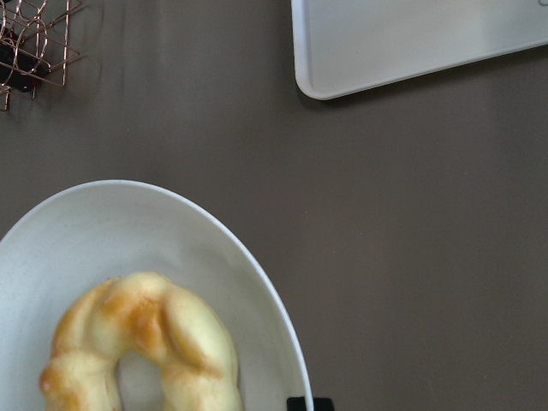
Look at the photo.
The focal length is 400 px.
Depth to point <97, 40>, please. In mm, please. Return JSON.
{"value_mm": 613}
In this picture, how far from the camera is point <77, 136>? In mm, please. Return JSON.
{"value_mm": 612}
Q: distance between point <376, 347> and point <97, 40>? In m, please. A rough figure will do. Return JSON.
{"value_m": 0.59}
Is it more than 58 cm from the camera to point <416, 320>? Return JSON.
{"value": false}
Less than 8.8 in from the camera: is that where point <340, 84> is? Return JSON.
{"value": false}
